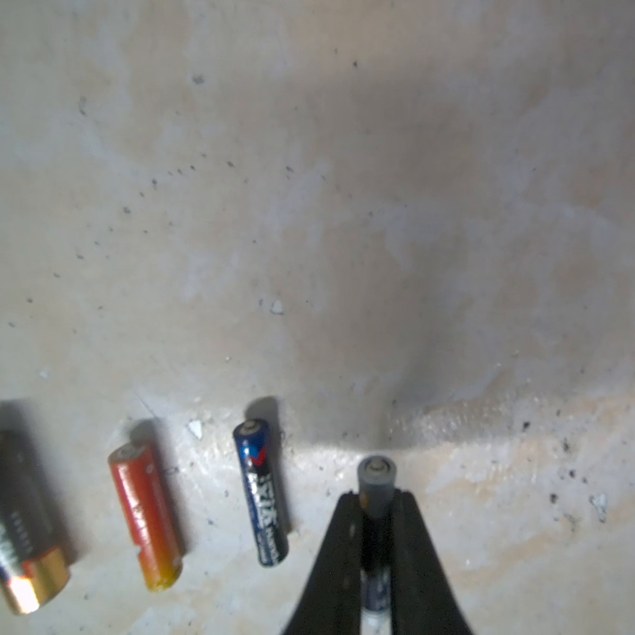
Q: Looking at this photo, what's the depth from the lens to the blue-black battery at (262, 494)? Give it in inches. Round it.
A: 4 inches
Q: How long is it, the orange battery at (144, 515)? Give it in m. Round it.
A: 0.04 metres
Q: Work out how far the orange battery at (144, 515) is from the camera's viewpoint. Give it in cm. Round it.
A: 10 centimetres
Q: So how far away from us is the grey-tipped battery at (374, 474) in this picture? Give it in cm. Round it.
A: 8 centimetres
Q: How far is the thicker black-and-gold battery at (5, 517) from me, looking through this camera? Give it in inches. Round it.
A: 4 inches
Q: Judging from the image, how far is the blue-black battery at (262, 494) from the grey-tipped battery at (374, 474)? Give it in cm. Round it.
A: 4 centimetres
